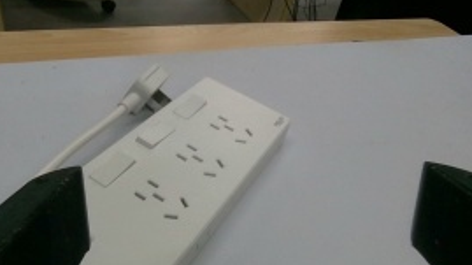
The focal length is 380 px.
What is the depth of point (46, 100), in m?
0.312
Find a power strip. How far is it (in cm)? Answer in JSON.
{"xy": [167, 179], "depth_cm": 24.4}
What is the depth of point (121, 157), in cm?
24.8
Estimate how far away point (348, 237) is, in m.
0.270
